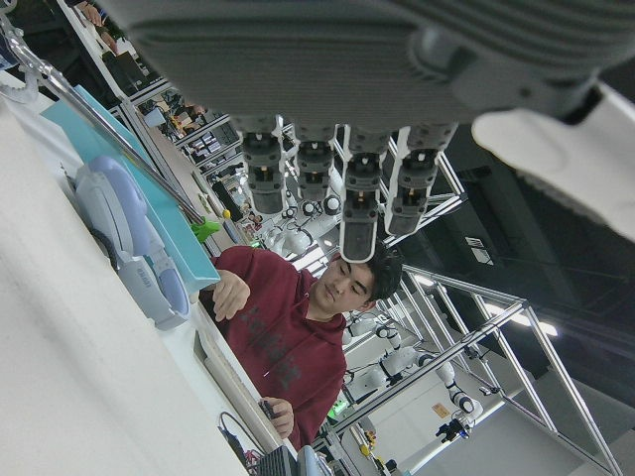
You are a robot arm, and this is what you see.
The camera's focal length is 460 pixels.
Find the depth of the spot at pixel [555, 156]. I need it in centimetres. Around 10.0 cm.
how far away is the spot at pixel [142, 385] from the camera in this shot
I need it in centimetres. Around 33.0 cm.
how far away is the spot at pixel [485, 96] from the spot at pixel [142, 385]
I need it in centimetres. Around 31.9 cm.
camera to the spot at pixel [487, 24] distance pls
I need it in centimetres. Around 7.3 cm.
